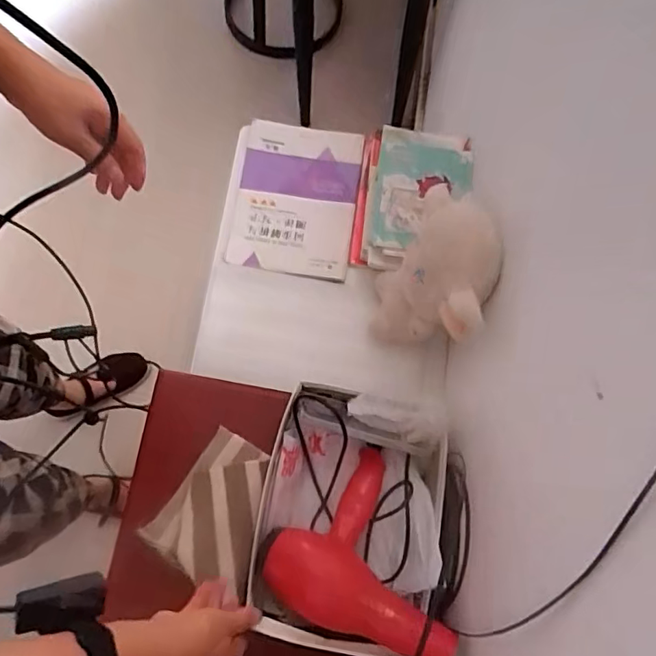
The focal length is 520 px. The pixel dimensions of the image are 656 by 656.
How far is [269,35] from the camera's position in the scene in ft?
4.960

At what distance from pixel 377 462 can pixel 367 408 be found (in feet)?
0.254

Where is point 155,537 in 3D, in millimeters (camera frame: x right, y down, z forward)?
(-216, 265, 619)

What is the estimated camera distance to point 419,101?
1.716 meters

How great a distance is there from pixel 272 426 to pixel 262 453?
44 mm

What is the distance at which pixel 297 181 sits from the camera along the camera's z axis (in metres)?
0.836

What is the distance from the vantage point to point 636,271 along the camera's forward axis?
1.949 feet

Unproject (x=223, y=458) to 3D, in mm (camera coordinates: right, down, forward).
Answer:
(-135, 169, 644)

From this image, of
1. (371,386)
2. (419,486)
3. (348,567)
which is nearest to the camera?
(348,567)

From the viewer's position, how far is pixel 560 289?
0.632 m

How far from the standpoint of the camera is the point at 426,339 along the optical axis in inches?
28.57

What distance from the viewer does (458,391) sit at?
2.214ft

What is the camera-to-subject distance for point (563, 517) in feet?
2.011

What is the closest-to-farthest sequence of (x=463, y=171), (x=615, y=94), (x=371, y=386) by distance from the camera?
(x=371, y=386) < (x=463, y=171) < (x=615, y=94)

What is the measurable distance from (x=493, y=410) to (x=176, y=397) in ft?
1.373

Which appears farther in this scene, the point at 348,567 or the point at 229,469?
the point at 229,469

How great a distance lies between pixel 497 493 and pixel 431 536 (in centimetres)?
12.9

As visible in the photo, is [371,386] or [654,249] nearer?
[654,249]

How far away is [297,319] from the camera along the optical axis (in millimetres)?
755

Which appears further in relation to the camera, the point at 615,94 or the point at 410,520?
the point at 615,94

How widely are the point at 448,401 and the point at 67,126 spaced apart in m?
0.523

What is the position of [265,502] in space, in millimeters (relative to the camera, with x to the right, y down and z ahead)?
(-78, 218, 623)

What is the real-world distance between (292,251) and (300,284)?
56 mm
